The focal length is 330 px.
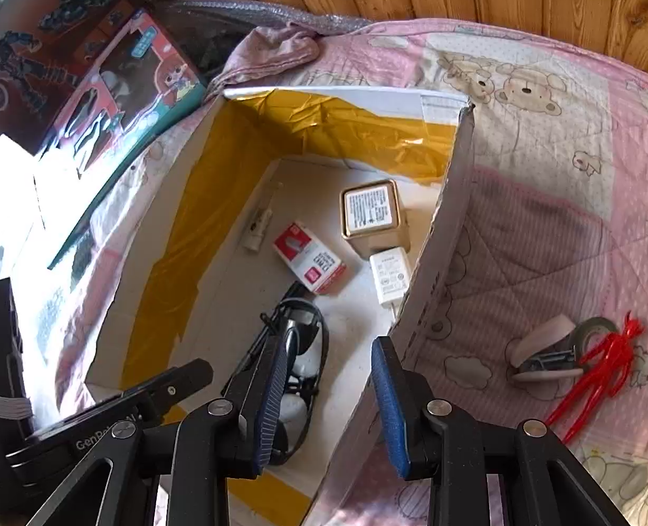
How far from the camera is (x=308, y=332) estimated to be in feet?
0.84

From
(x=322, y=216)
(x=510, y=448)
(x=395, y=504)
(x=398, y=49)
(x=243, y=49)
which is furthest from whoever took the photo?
(x=243, y=49)

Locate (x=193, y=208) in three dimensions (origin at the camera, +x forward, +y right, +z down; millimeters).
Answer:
(291, -125, -51)

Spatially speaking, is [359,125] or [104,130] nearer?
[359,125]

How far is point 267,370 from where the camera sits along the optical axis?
98 millimetres

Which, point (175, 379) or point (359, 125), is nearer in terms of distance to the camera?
point (175, 379)

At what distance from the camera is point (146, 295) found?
271 mm

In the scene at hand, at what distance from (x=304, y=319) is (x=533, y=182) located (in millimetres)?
243

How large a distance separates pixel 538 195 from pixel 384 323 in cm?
18.4

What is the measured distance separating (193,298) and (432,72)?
15.04 inches

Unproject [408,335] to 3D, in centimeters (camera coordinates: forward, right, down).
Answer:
(16.8, 4.5, 3.9)

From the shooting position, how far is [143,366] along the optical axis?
280 mm

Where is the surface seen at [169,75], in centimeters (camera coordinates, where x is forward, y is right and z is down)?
(41.5, -24.7, -30.0)

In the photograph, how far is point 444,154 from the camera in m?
0.23

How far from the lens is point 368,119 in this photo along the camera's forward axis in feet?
0.77

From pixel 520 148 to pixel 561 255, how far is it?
11.6 centimetres

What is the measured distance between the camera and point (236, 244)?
35.0cm

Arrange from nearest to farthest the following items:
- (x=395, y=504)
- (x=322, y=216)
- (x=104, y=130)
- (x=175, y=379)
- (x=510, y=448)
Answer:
(x=510, y=448) → (x=175, y=379) → (x=395, y=504) → (x=322, y=216) → (x=104, y=130)

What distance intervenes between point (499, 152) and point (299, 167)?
214 millimetres

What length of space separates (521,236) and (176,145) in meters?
0.47

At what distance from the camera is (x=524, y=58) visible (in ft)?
0.94

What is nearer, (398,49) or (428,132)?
(428,132)

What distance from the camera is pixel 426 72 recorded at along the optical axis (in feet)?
1.11
